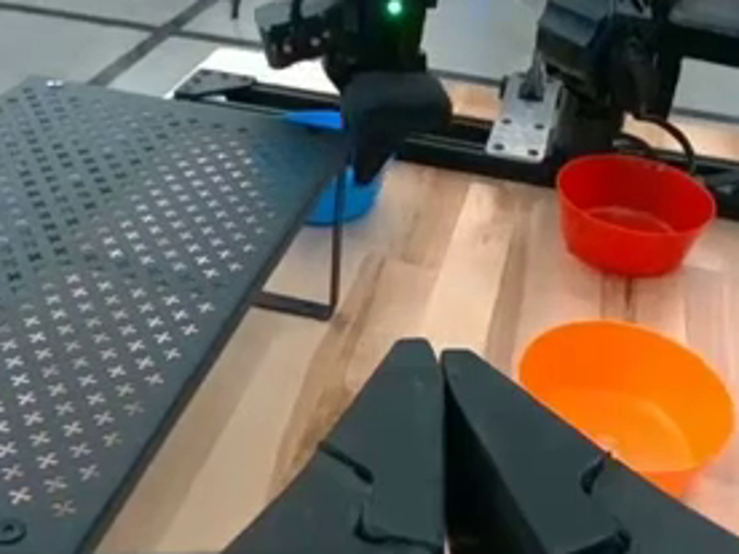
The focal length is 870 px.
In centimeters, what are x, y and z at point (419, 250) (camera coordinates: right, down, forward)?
(3.8, -2.1, 65.9)

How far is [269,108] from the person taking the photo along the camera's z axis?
82.1 cm

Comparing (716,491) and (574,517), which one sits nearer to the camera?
(574,517)

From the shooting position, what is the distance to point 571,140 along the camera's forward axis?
2.414ft

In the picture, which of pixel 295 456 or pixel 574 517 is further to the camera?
pixel 295 456

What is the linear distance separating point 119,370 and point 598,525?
0.980 ft

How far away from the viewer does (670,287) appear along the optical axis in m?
0.64

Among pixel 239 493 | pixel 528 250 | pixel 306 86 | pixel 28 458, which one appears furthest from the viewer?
pixel 306 86

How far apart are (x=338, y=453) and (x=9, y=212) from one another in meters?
0.39

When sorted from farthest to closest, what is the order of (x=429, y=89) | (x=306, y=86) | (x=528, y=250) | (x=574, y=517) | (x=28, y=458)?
(x=306, y=86) > (x=528, y=250) > (x=429, y=89) > (x=28, y=458) > (x=574, y=517)

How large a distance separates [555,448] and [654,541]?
16mm

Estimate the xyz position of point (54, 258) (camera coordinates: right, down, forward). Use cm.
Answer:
(-14.3, -0.9, 39.5)

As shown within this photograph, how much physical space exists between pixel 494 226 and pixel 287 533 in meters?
0.64

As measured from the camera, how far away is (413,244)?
66.6 cm

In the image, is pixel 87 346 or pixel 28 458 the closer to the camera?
pixel 28 458

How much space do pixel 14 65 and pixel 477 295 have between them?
9.039ft

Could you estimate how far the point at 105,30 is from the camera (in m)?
3.22

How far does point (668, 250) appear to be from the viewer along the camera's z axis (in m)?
0.63

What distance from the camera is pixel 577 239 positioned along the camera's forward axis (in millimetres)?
652

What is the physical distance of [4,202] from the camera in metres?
0.43

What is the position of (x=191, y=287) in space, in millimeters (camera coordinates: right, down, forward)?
(-79, 4, 385)

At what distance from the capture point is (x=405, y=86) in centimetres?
52.8

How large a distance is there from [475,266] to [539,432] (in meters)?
0.57
